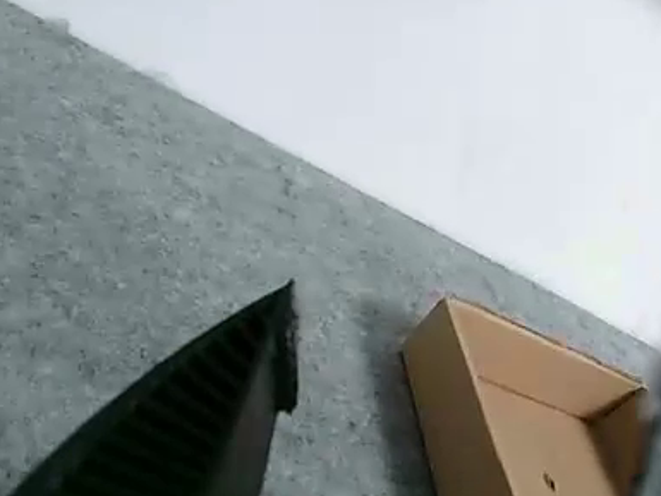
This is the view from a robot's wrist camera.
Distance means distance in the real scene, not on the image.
Prompt: Quick check: how far is the spot at column 356, row 380 from the spot at column 572, row 330? Round it.
Response: about 25 centimetres

Prompt: Quick check: how far is the spot at column 292, row 266 from the spot at column 105, row 237? Round it.
Response: about 11 centimetres

Prompt: Quick check: how far is the spot at column 629, row 385 from the spot at column 371, row 349? Round it.
Response: about 16 centimetres

Prompt: Please verify whether the lens is less than 100 centimetres from the spot at column 292, row 266. (Y/N)
Response: Y

Prompt: Okay, the spot at column 105, row 237 versus the spot at column 572, row 330: which one's closer to the camera?
Response: the spot at column 105, row 237

Prompt: distance camera the spot at column 629, row 385
Round it.
Response: about 45 centimetres

Prompt: quick check: the spot at column 354, row 33 or the spot at column 356, row 380 closer to cam?
Response: the spot at column 356, row 380

Prompt: how far away is the spot at column 371, row 349 from the camera in this shot
Round it.
Response: about 40 centimetres

